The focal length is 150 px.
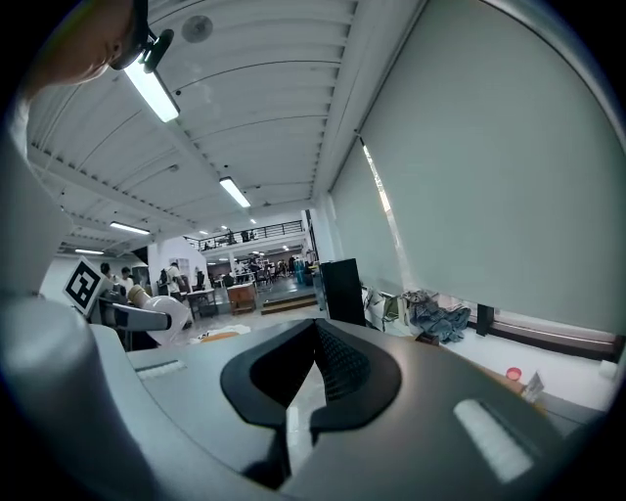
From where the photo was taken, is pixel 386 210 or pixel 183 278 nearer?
pixel 386 210

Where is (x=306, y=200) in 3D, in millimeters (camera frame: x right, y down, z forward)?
(-239, -1323, 4011)

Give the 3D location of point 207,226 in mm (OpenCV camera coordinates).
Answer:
(-3125, -609, 3734)

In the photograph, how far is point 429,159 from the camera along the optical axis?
2.590ft

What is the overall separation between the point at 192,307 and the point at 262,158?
15.380ft

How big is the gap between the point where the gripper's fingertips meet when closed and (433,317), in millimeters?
1192

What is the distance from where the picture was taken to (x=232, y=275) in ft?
14.730

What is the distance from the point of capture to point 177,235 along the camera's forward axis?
363.0 centimetres

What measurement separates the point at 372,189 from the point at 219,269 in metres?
5.053

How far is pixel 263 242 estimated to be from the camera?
4587 mm

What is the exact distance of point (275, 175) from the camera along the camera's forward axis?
2720 millimetres

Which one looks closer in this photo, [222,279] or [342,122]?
[342,122]

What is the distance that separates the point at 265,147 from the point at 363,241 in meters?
2.053

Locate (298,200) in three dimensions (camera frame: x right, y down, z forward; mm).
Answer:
(-456, -1319, 3992)

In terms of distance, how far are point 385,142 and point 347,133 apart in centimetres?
66.5

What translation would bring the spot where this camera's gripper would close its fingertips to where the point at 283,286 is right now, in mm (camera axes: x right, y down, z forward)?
(-1083, 1269, 4770)

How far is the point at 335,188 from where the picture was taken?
2.881 m

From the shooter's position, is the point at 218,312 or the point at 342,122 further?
the point at 218,312

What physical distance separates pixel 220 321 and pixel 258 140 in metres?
4.059

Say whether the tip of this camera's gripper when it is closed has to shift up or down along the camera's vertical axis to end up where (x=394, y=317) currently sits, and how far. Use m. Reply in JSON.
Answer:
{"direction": "down", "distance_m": 0.629}

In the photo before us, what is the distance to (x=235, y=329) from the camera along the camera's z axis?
198.3 cm

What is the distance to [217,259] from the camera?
4482 mm

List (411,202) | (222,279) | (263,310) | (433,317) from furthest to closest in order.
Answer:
(222,279) → (263,310) → (411,202) → (433,317)

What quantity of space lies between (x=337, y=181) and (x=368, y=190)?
3.482ft

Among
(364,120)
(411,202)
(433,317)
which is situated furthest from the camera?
(364,120)

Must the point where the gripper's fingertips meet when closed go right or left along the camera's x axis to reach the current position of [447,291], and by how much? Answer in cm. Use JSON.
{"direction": "right", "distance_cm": 99.7}

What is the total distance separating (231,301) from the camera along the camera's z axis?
377.7 cm
